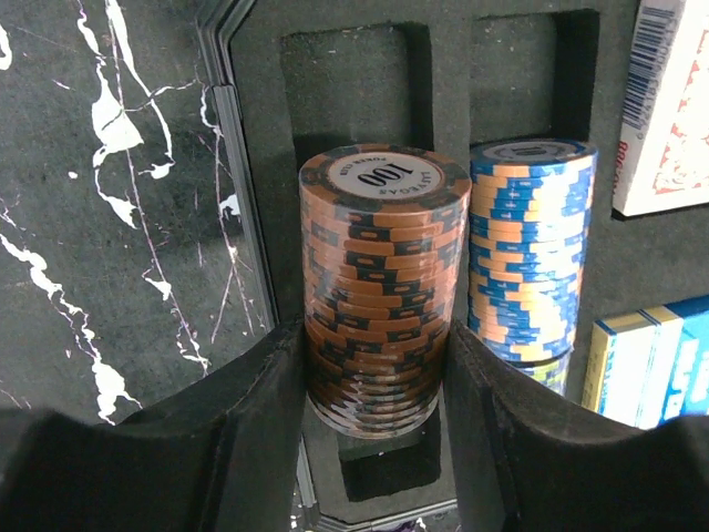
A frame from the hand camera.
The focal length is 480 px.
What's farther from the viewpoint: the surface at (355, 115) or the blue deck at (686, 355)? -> the blue deck at (686, 355)
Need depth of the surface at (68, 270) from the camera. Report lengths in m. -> It's roughly 0.184 metres from the lens.
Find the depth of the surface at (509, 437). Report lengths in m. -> Depth: 0.069 metres.
